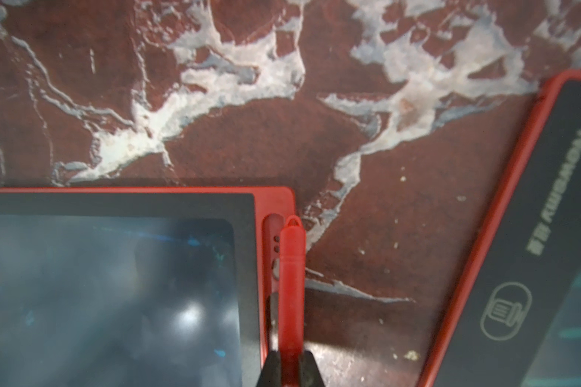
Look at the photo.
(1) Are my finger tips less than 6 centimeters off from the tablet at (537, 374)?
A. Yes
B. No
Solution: B
